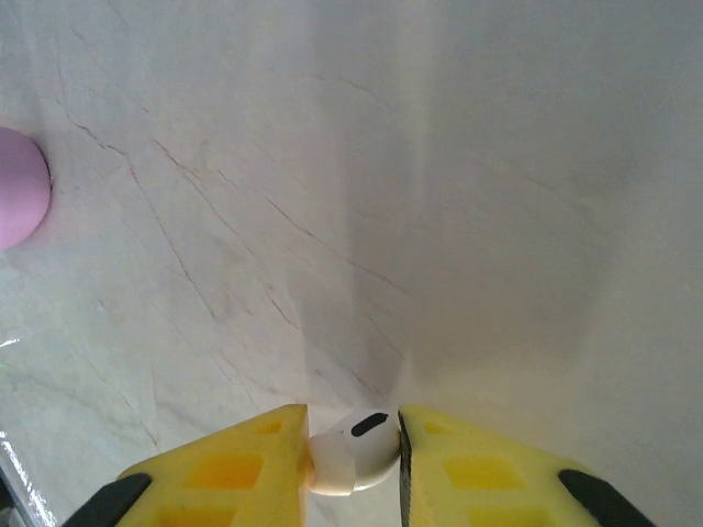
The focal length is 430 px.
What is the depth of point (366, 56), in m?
0.09
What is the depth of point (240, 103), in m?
0.11
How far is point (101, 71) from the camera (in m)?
0.13
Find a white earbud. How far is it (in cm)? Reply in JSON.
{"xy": [357, 446], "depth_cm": 8.3}
